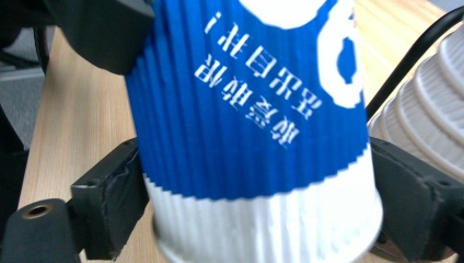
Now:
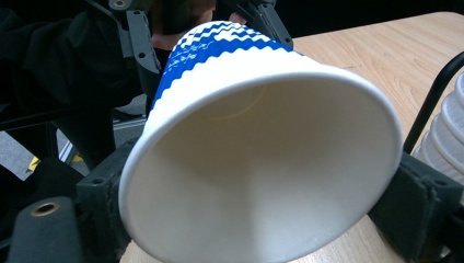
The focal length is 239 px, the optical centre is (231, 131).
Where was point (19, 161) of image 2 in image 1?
out of view
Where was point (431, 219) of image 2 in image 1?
on the gripper
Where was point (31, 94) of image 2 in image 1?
out of view
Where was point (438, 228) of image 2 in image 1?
on the gripper
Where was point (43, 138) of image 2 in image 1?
out of view
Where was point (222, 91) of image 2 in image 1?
moved
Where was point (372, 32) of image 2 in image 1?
out of view
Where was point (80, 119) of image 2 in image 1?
out of view
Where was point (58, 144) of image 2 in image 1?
out of view
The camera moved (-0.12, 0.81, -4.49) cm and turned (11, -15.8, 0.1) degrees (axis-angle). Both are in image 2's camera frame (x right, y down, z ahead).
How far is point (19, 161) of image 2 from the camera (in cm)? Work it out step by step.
In image 1: out of view, so can't triangulate
Depth ~ 119.3 cm
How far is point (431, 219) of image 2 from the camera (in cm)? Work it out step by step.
In image 1: it moves with the camera, so can't triangulate
Depth ~ 5.7 cm
